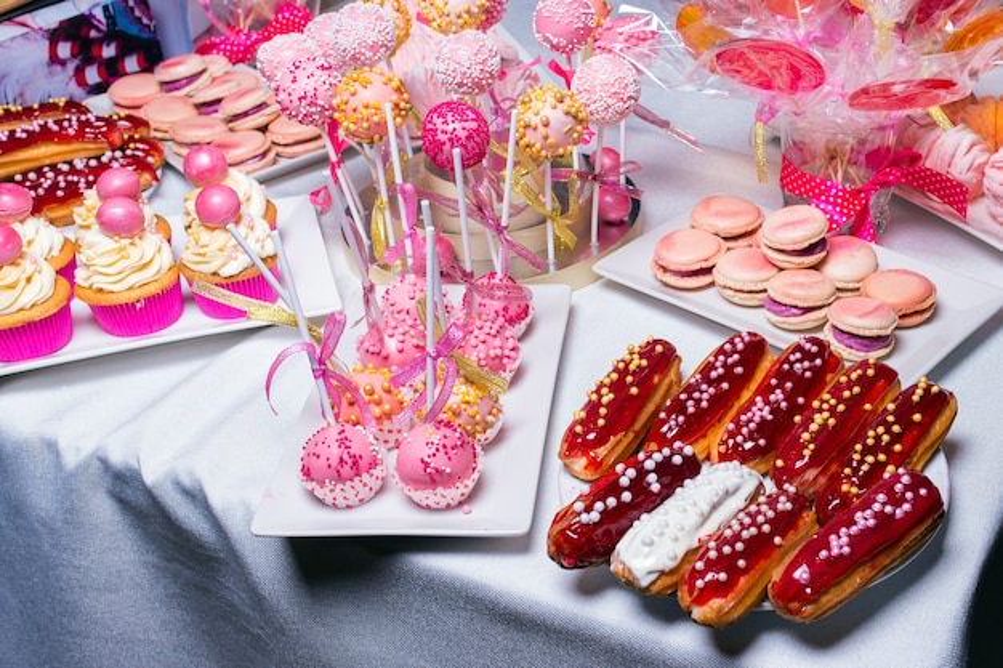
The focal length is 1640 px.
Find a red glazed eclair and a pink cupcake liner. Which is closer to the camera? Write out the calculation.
Red glazed eclair: at (857, 547), depth ~ 90.1 cm
Pink cupcake liner: at (141, 313), depth ~ 114.4 cm
Comparison: 90.1 < 114.4
Closer to the camera: red glazed eclair
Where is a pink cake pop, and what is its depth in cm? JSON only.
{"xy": [438, 465], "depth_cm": 95.8}
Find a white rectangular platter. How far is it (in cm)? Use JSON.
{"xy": [489, 494], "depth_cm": 99.1}
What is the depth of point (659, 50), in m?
1.29
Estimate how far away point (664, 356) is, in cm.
104.6
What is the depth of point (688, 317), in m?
1.17
